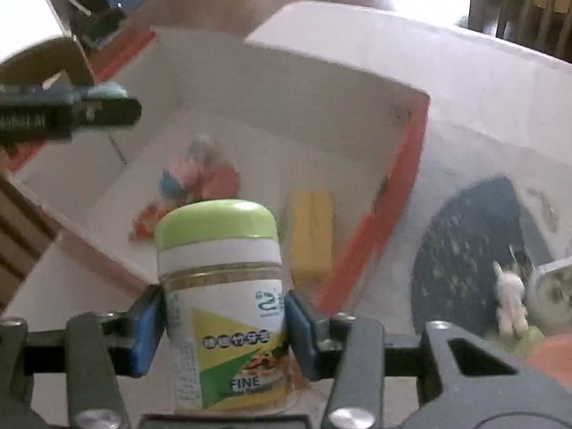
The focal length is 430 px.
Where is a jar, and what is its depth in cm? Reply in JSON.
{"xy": [222, 299], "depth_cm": 11.8}
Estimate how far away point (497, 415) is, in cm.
5.1
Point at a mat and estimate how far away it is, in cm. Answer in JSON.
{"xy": [467, 241], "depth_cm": 32.0}
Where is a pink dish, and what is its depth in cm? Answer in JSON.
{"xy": [565, 362], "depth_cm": 23.4}
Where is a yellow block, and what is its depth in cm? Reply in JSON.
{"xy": [313, 235], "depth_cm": 31.5}
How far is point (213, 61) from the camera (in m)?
0.403
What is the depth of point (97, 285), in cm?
37.5
